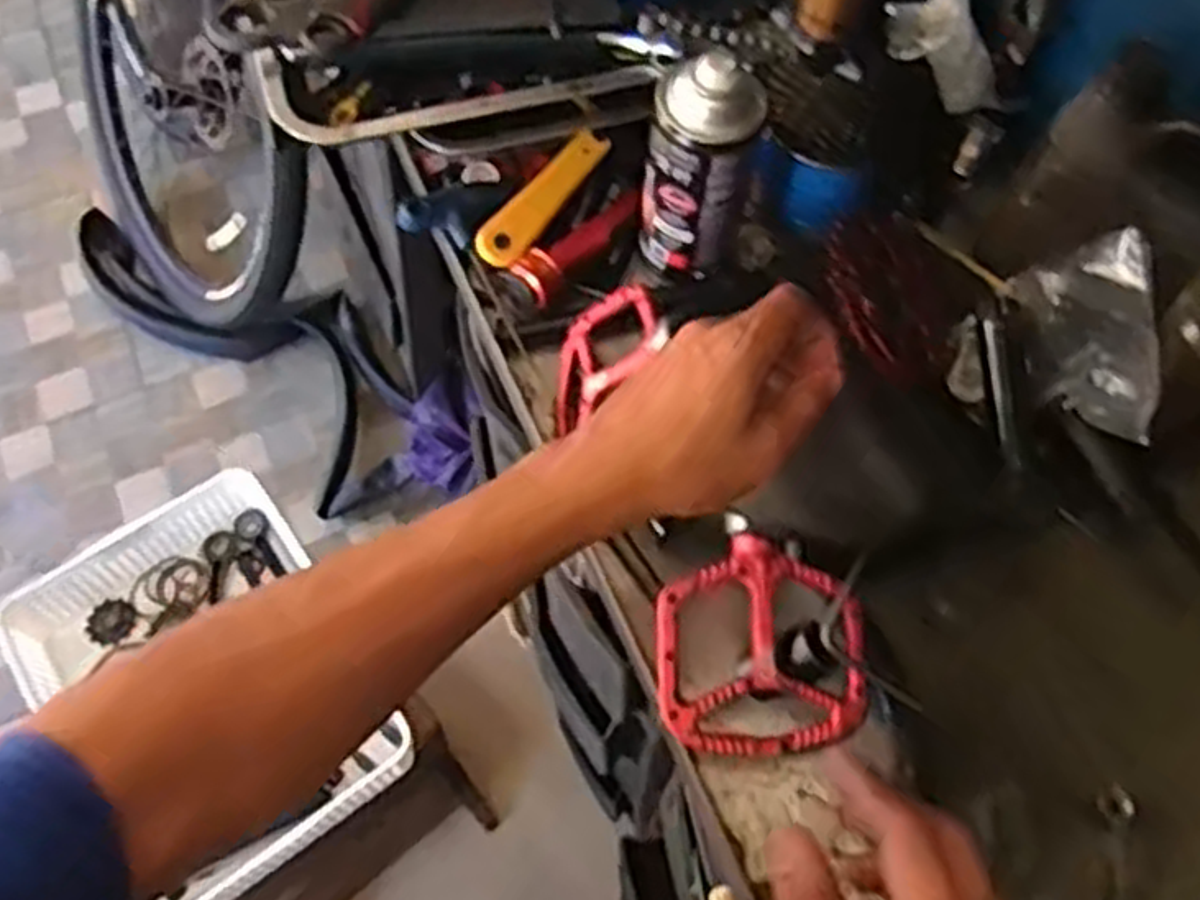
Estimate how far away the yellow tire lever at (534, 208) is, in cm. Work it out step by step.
Edges: (481, 261), (608, 139)
Actual size ≈ 11.9 cm
Size in pixels = √((608 - 481)² + (261 - 139)²) = 176 px
Focal length ≈ 1100 px
Depth = focal length × actual size / size in pixels = 1100 × 11.9 / 176 = 74.4 cm
